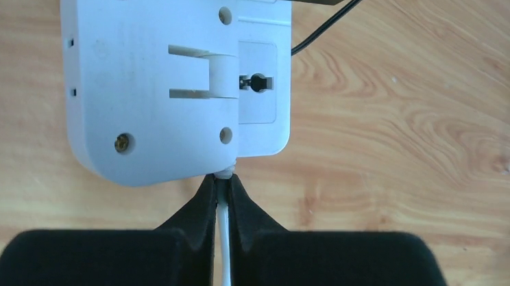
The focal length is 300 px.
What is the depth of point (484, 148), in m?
0.30
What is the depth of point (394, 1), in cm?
20.2
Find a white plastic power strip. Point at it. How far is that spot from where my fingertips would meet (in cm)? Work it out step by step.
Where the fingertips would meet: pixel (223, 176), depth ≈ 14.9 cm
White plastic power strip: pixel (169, 37), depth ≈ 9.4 cm
Ahead = object depth − fingertip depth = 9.4 − 14.9 = -5.5 cm
Right of the fingertips ≈ -1.7 cm
Down from the fingertips ≈ -5.1 cm
Straight-line distance = √(ahead² + right² + down²) = √((-5.5)² + (-1.7)² + (-5.1)²) = 7.7 cm
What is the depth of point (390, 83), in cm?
22.3
